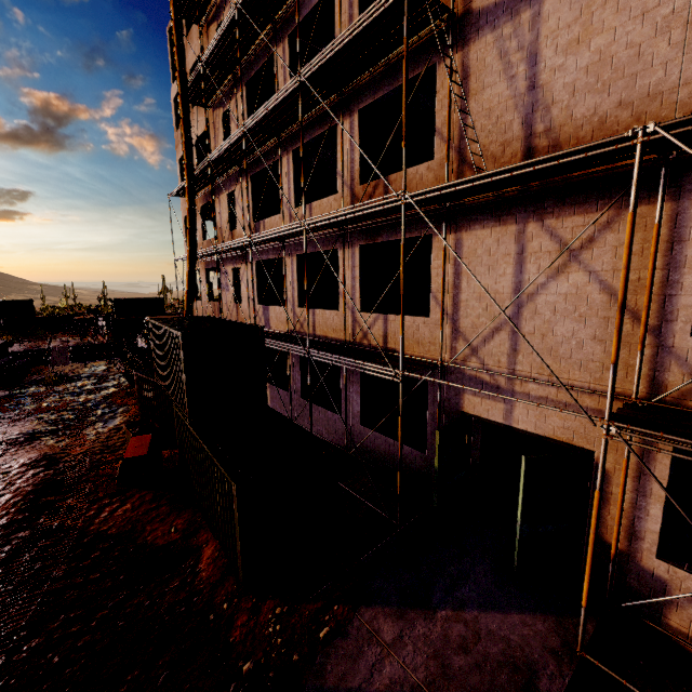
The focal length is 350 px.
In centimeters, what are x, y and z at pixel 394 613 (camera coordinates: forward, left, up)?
(667, -93, -516)

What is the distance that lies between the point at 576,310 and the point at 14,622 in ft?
41.2

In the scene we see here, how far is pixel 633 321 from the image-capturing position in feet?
19.9

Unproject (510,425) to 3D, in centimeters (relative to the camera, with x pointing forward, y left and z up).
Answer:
(800, -381, -184)

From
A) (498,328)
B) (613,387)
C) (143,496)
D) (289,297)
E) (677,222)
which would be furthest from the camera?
(289,297)

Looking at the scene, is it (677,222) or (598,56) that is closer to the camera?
(677,222)

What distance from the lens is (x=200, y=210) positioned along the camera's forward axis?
23.0m

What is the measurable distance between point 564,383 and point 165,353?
11779mm

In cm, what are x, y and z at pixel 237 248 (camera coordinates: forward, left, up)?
(1697, 533, 480)

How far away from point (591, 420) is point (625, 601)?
4.42 meters

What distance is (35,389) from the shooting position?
2311cm

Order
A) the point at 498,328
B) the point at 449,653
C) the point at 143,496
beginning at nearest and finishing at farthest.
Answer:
the point at 449,653
the point at 498,328
the point at 143,496

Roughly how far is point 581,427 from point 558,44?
7.27 metres

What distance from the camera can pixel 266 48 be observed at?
1427cm

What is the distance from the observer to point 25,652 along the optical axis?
622 centimetres

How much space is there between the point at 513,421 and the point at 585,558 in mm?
2967

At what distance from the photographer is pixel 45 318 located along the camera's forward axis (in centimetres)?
5200

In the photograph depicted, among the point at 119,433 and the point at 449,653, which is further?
the point at 119,433

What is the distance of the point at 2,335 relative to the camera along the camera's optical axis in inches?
1805

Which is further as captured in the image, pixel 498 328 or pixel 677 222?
pixel 498 328

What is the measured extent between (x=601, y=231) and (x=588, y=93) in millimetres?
2456

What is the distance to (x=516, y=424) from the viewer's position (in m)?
7.90

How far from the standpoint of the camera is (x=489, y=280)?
8.00 metres
